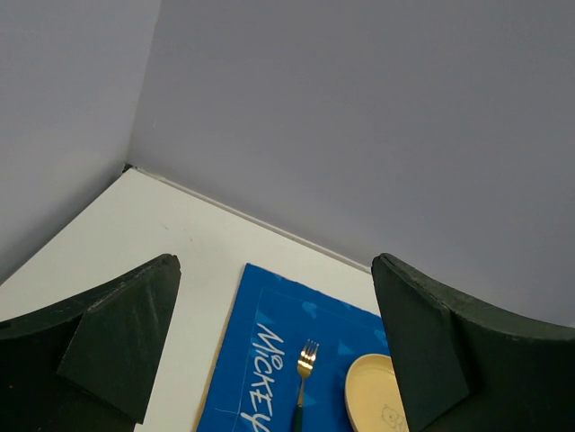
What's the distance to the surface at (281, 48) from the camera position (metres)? 0.624m
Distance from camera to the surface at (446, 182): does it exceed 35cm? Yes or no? yes
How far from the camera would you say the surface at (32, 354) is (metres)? 0.066m
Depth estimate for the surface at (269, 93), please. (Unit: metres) 0.667m
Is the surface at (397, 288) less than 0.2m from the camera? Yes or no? yes
